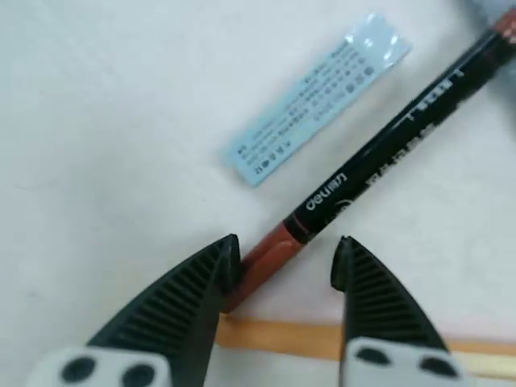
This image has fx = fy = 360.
- the pale blue label at (319,97) width (metres): 0.017
- the pale blue label at (319,97) observed depth (metres): 0.124
- the yellow pencil at (322,338) depth from viewpoint (metres): 0.138
- the pale blue label at (319,97) measured length (metres): 0.070
